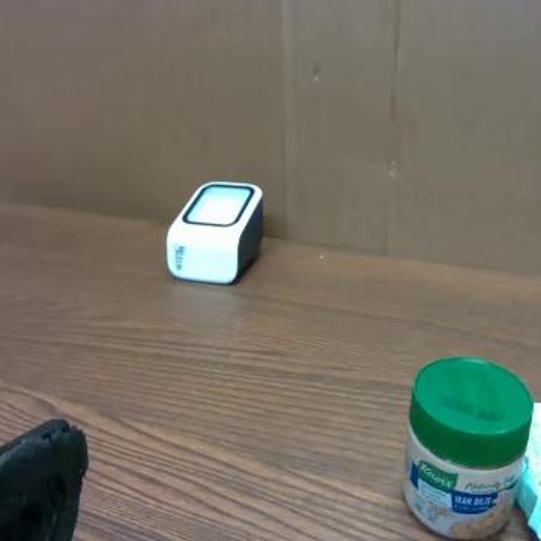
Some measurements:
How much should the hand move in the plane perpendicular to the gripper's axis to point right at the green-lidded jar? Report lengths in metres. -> Right by 0.066 metres; down by 0.115 metres
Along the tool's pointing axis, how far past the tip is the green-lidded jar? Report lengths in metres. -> 0.115 metres
